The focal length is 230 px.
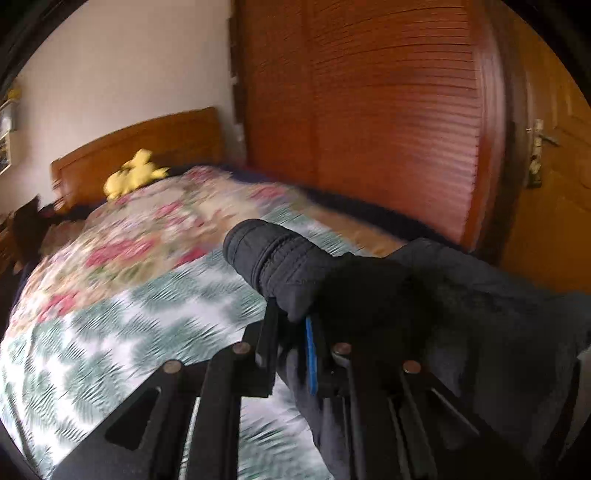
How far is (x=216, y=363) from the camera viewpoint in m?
0.067

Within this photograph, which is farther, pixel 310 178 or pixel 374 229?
pixel 310 178

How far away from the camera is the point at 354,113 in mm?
665

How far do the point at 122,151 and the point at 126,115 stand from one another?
310 millimetres

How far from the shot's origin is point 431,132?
0.469 m

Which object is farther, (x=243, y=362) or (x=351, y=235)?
(x=351, y=235)

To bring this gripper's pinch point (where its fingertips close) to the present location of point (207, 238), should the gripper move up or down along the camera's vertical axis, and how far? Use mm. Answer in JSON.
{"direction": "up", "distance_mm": 56}

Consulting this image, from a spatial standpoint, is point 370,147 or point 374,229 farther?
point 370,147

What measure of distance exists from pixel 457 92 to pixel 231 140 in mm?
1775

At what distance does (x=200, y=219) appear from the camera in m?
0.781

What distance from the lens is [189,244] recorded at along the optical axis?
0.640 metres

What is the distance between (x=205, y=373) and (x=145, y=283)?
1.829ft

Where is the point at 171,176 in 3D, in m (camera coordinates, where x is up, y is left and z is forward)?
(0.453, 0.799, 1.292)

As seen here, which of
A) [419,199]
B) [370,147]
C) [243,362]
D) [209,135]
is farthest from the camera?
[209,135]

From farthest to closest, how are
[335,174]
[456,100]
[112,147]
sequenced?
[112,147]
[335,174]
[456,100]

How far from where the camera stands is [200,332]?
362 mm

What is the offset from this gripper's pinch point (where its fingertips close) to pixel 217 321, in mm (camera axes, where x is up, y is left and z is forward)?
(-104, 138, 254)

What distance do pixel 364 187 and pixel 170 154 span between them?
1.431 m

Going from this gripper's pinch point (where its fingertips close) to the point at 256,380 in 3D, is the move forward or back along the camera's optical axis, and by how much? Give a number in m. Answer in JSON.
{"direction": "back", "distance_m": 0.060}

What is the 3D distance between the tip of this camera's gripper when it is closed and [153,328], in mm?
386

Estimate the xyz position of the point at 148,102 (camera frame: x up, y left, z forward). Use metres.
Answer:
(1.113, 1.117, 1.229)

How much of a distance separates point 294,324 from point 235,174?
1.304 meters

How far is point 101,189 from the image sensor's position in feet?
3.872

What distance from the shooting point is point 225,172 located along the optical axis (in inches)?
54.50

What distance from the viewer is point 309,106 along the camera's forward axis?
0.833 metres

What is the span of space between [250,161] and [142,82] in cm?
116.4

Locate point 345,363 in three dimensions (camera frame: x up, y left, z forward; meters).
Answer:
(-0.042, -0.019, 0.071)
